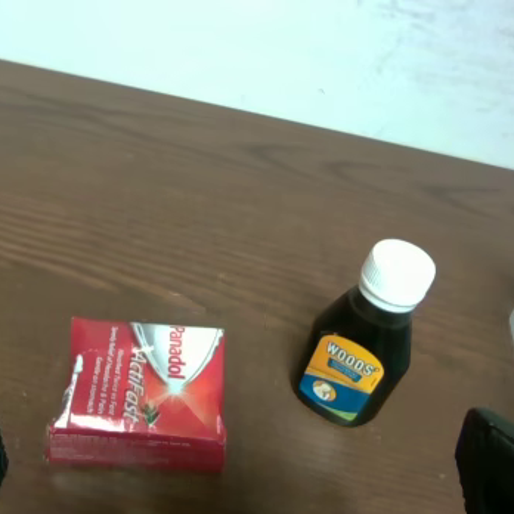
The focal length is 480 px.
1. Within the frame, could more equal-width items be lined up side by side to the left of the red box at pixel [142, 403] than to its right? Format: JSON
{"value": "no"}
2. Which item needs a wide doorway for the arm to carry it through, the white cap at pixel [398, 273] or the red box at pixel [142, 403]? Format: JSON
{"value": "the red box"}
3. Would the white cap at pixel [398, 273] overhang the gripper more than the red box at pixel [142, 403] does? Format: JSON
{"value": "no"}
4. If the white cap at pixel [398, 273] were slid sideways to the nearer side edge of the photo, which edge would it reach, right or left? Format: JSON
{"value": "right"}
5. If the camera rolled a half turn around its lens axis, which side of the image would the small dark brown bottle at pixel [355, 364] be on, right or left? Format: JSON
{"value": "left"}
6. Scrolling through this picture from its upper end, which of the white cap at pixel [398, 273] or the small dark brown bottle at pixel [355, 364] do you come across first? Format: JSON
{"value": "the white cap"}
